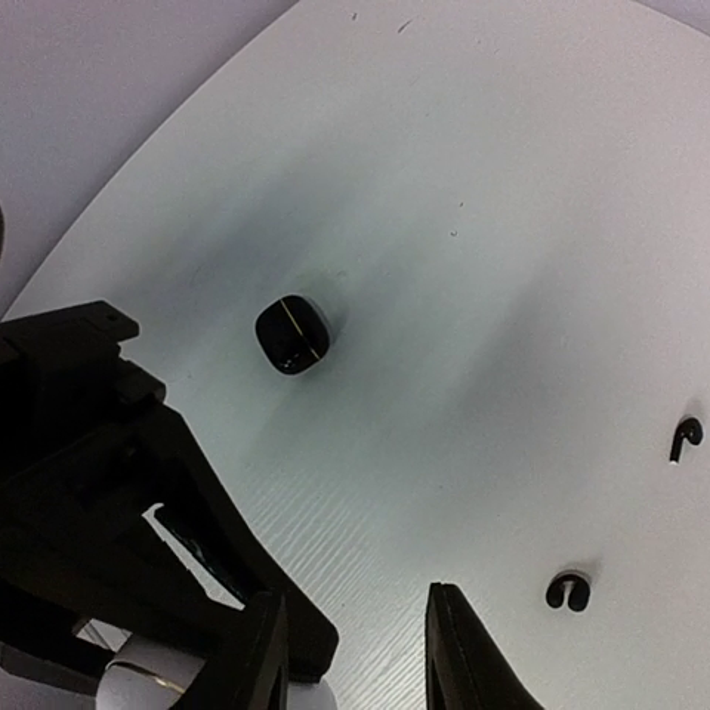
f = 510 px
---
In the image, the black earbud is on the right.
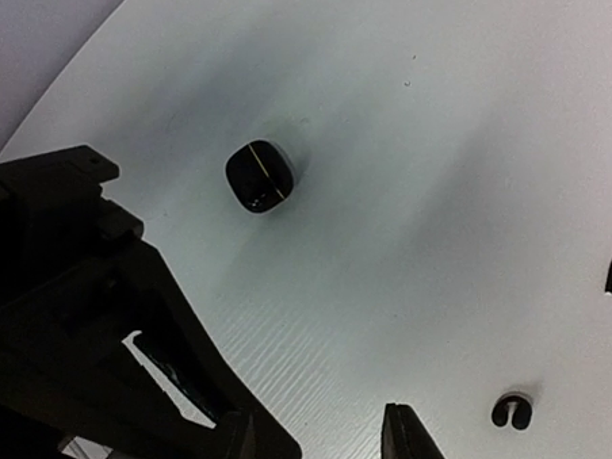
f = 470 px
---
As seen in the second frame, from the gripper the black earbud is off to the right.
